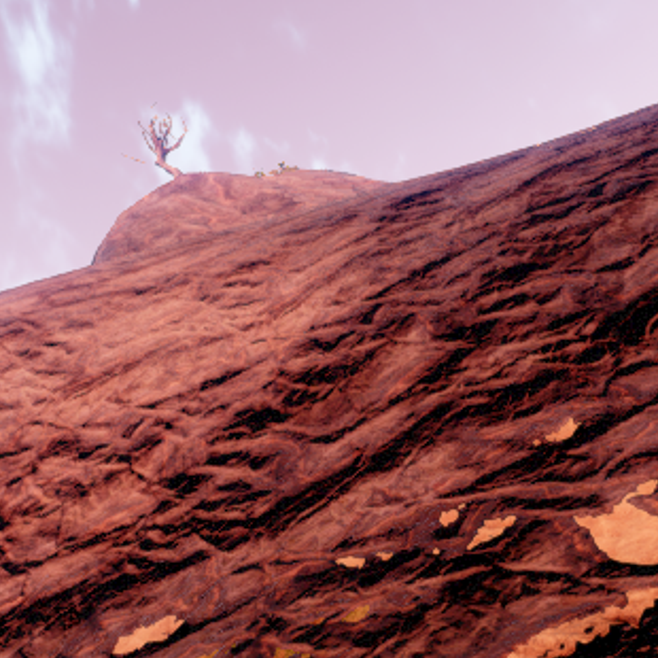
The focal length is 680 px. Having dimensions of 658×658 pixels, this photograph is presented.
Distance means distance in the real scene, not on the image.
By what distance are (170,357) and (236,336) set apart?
992 mm

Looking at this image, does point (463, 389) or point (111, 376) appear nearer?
point (463, 389)

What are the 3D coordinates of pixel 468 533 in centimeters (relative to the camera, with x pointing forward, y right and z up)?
(376, 79, -115)

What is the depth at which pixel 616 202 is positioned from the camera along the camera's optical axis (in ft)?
23.8

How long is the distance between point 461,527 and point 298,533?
1.41m

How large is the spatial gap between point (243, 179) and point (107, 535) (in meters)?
24.1

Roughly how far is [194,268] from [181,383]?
415cm

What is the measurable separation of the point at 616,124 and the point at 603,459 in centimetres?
839

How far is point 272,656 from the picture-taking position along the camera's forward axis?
3496 millimetres

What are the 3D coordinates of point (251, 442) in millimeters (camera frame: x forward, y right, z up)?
(6640, -734, -1108)

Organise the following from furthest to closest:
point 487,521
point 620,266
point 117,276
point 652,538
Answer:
point 117,276
point 620,266
point 487,521
point 652,538

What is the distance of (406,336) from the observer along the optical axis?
7013 millimetres

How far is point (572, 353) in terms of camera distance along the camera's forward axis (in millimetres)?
5222

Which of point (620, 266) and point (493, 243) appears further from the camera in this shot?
point (493, 243)

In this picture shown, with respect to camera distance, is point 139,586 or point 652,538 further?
point 139,586

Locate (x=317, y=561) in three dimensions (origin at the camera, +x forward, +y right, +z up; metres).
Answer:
(4.32, -0.06, -1.48)

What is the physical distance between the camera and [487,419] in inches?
198

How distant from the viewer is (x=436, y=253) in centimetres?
839

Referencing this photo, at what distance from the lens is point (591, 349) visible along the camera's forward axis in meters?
5.13

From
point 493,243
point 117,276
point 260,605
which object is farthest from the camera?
point 117,276

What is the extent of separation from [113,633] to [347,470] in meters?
1.98

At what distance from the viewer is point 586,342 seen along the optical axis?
525 centimetres

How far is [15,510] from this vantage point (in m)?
7.19
